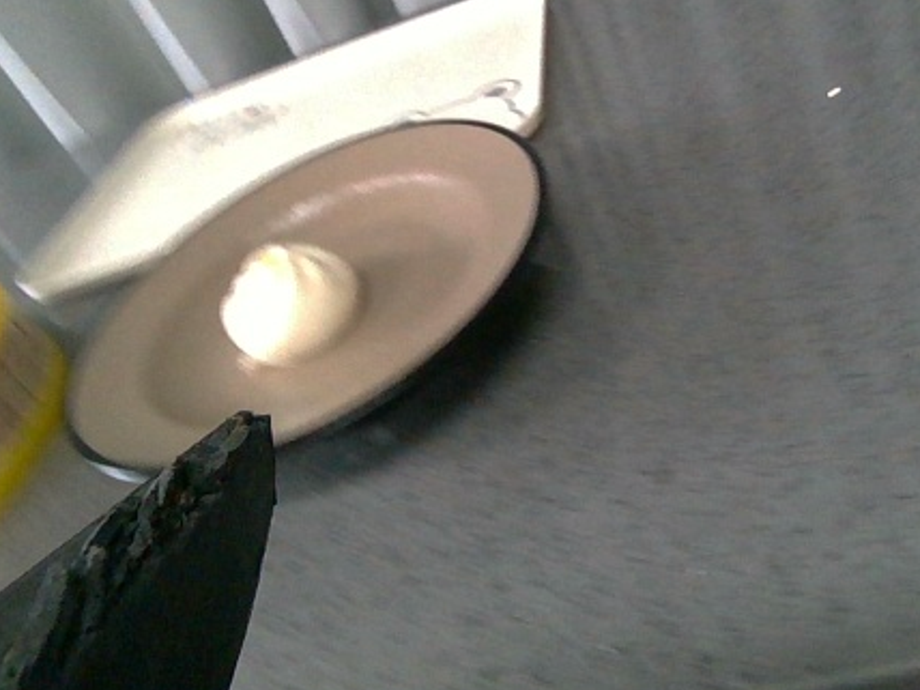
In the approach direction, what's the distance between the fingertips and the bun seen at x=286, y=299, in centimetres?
21.3 cm

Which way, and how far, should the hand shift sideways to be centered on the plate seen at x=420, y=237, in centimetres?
6.1 cm left

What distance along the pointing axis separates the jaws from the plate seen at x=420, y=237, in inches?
10.9 in

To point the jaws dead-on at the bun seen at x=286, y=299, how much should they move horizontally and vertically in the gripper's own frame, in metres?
0.107 m left; 0.122 m down

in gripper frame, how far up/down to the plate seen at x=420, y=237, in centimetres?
12.9 cm down

